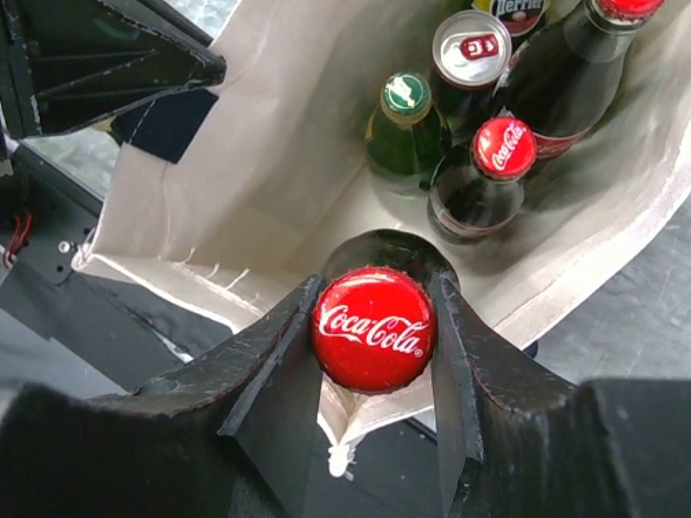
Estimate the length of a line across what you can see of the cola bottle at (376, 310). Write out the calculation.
Physical span ≈ 2.6 cm
Edges: (324, 290), (436, 333)
Span in the image = √((436 − 324)² + (333 − 290)²) = 120 px
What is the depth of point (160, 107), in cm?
23.3
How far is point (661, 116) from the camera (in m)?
0.28
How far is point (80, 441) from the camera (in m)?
0.03
